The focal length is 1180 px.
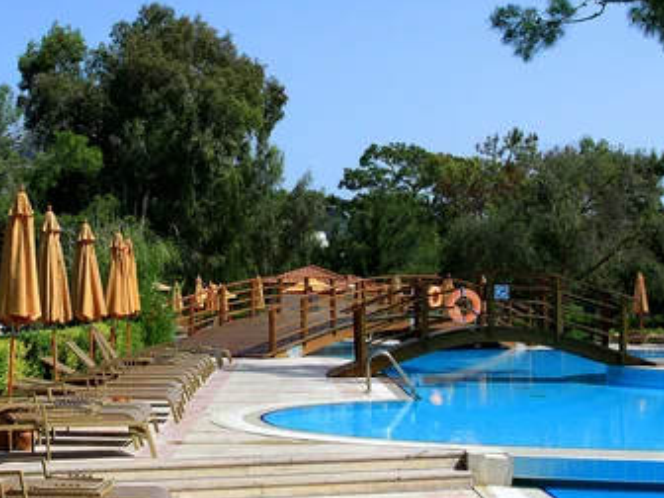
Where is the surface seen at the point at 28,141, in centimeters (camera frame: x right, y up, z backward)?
(-1029, 364, -3936)

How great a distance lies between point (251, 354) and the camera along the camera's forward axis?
81.5 ft

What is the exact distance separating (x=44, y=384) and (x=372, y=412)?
5.66m

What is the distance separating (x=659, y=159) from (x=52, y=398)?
40501 mm

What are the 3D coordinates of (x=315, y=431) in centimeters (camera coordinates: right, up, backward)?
(-20, -212, -1384)

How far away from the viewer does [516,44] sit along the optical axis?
1012 inches

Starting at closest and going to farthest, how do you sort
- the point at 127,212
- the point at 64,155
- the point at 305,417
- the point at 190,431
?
the point at 190,431
the point at 305,417
the point at 64,155
the point at 127,212

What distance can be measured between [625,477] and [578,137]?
110 ft

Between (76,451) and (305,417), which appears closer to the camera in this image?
(76,451)

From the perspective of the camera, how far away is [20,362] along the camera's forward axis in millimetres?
14896

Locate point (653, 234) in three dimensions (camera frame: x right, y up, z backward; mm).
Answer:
(10504, 509, -39508)

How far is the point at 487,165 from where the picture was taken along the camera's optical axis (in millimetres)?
58000

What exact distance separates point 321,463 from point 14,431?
9.35 ft

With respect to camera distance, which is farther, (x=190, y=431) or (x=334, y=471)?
(x=190, y=431)

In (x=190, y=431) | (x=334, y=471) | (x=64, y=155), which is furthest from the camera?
(x=64, y=155)

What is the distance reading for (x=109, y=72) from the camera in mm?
40000

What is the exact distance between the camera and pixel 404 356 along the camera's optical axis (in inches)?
843

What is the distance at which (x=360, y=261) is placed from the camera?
4658 centimetres

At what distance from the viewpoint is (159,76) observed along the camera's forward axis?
126 ft

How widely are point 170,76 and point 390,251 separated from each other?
11.5 m

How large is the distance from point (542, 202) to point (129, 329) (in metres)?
21.4

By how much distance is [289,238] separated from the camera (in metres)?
51.0
